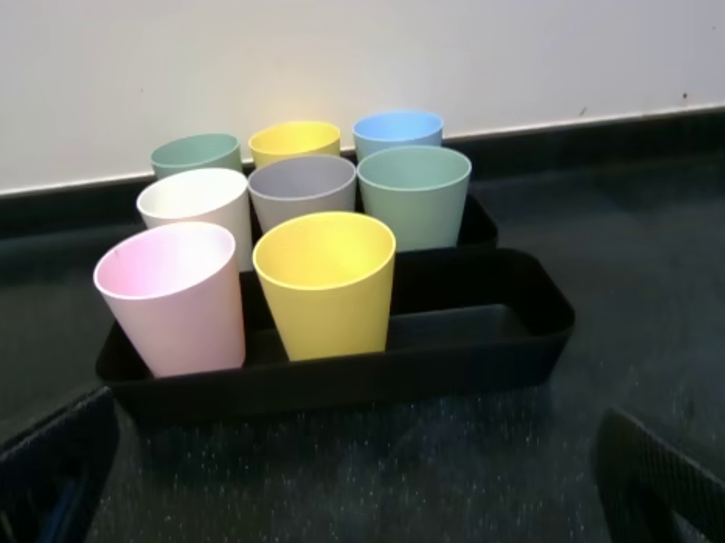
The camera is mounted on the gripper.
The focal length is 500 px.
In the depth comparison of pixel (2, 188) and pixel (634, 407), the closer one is pixel (634, 407).
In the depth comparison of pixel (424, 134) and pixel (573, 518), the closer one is pixel (573, 518).
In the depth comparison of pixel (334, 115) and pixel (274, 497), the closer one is pixel (274, 497).
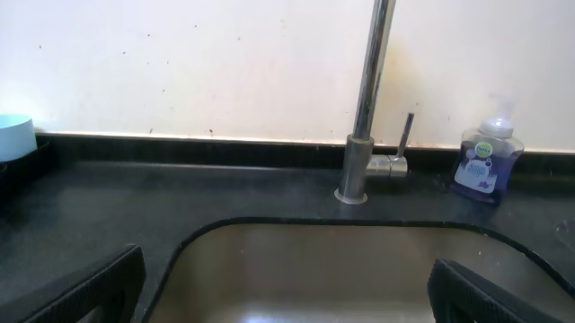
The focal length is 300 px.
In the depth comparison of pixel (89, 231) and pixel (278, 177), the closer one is pixel (89, 231).
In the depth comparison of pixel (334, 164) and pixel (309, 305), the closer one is pixel (309, 305).
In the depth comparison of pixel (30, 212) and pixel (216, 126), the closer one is pixel (30, 212).
